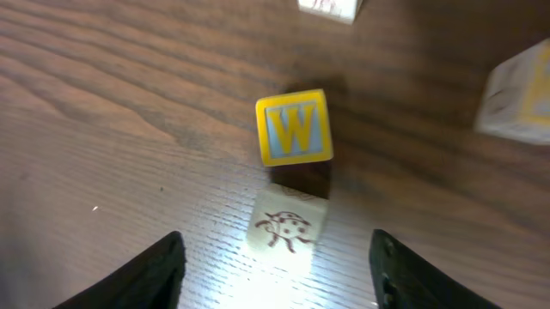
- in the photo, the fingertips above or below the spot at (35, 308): above
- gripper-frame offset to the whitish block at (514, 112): 93mm to the right, 41mm up, 32mm forward
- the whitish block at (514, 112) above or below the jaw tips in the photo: above
